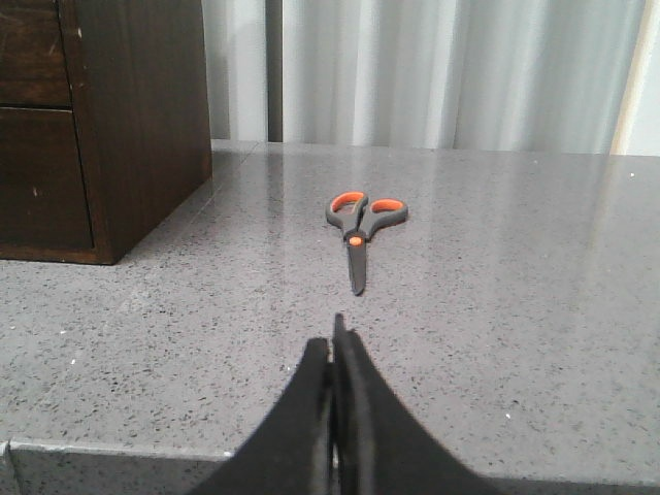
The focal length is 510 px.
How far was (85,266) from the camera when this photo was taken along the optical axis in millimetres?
377

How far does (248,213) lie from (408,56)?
398mm

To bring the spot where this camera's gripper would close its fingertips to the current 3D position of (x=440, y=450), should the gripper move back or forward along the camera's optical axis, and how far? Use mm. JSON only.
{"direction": "back", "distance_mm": 46}

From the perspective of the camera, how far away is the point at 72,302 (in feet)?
1.085

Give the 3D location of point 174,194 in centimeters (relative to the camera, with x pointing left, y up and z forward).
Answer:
(14.7, 4.0, 49.3)

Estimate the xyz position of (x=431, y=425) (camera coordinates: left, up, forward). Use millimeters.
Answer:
(-49, -89, 240)

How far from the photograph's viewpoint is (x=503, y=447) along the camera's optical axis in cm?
22.9

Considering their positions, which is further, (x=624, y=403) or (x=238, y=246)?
(x=238, y=246)

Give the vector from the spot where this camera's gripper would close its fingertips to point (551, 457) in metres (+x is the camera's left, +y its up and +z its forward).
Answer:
(-0.095, -0.065, 0.108)

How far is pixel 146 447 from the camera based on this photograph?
0.733ft

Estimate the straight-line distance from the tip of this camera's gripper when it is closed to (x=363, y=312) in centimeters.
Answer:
21.7

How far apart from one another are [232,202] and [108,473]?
32.9cm

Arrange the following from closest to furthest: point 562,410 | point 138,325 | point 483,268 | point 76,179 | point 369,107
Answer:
1. point 562,410
2. point 138,325
3. point 76,179
4. point 483,268
5. point 369,107

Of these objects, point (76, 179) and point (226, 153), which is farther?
point (226, 153)

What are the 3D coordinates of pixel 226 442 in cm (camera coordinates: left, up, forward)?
(4.5, -9.2, 22.7)

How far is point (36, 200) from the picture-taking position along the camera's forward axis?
0.361m

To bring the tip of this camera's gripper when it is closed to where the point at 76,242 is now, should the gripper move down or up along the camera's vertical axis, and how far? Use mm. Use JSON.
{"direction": "up", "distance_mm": 27}

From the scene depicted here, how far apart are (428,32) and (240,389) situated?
626 mm

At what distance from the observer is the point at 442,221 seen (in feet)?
1.636

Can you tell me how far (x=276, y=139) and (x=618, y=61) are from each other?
0.511m

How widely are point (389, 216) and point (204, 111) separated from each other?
0.244 meters

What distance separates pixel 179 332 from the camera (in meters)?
0.303

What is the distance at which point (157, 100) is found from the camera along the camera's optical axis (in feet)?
1.430

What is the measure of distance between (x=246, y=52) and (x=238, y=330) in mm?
553

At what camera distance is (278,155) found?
0.730 metres

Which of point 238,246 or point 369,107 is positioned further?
point 369,107

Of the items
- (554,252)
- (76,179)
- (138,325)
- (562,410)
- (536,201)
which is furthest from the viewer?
(536,201)
